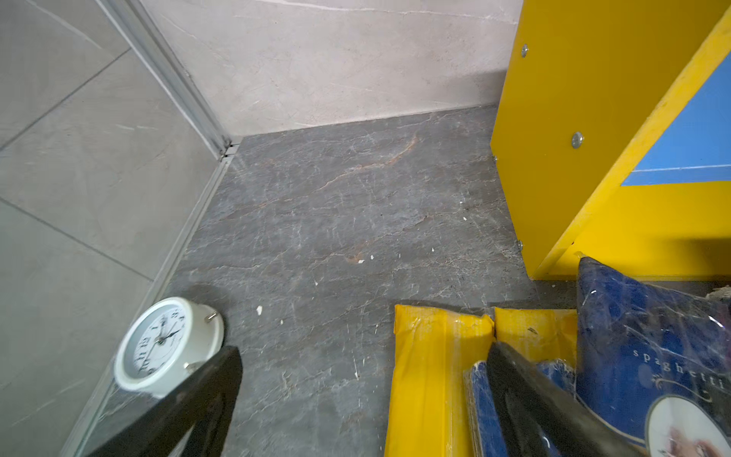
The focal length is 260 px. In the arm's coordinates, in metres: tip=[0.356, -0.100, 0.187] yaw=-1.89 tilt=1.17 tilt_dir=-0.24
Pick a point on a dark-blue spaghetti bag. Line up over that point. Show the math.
Dark-blue spaghetti bag: at (640, 336)
Where the gripper would land: (396, 408)
Error right in the picture ≈ 0.157 m
Error up in the picture ≈ 0.026 m
Picture right, in the arm's axes = (cos(yaw), sin(yaw)) = (cos(-1.89), sin(-1.89)) = (-0.314, -0.949)
Picture up, in the arm's axes = (-sin(yaw), cos(yaw)) = (0.949, -0.314)
Move = error right × picture right + error up × picture up = 0.157 × (-0.314, -0.949) + 0.026 × (0.949, -0.314) = (-0.025, -0.157) m
Target = tip + move = (0.356, -0.100) + (-0.025, -0.157) = (0.331, -0.257) m
Distance to move = √((-0.025)² + (-0.157)²) = 0.159 m
Lined up already (within 0.02 m)? 0.159 ≥ 0.02, so no
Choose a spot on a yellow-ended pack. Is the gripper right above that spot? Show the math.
Yellow-ended pack: at (431, 356)
Where the gripper would land: (396, 408)
Error right in the picture ≈ 0.034 m
Error up in the picture ≈ 0.032 m
Picture right, in the arm's axes = (cos(yaw), sin(yaw)) = (cos(-1.89), sin(-1.89)) = (-0.314, -0.949)
Picture up, in the arm's axes = (-sin(yaw), cos(yaw)) = (0.949, -0.314)
Move = error right × picture right + error up × picture up = 0.034 × (-0.314, -0.949) + 0.032 × (0.949, -0.314) = (0.020, -0.042) m
Target = tip + move = (0.356, -0.100) + (0.020, -0.042) = (0.376, -0.142) m
Distance to move = √(0.020² + (-0.042)²) = 0.047 m
Lined up (within 0.02 m)? 0.047 ≥ 0.02, so no
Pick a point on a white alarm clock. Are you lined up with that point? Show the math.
White alarm clock: at (158, 344)
Where the gripper would land: (396, 408)
Error right in the picture ≈ -0.235 m
Error up in the picture ≈ 0.053 m
Picture right, in the arm's axes = (cos(yaw), sin(yaw)) = (cos(-1.89), sin(-1.89)) = (-0.314, -0.949)
Picture up, in the arm's axes = (-sin(yaw), cos(yaw)) = (0.949, -0.314)
Move = error right × picture right + error up × picture up = -0.235 × (-0.314, -0.949) + 0.053 × (0.949, -0.314) = (0.124, 0.206) m
Target = tip + move = (0.356, -0.100) + (0.124, 0.206) = (0.480, 0.106) m
Distance to move = √(0.124² + 0.206²) = 0.240 m
Lined up (within 0.02 m)? 0.240 ≥ 0.02, so no
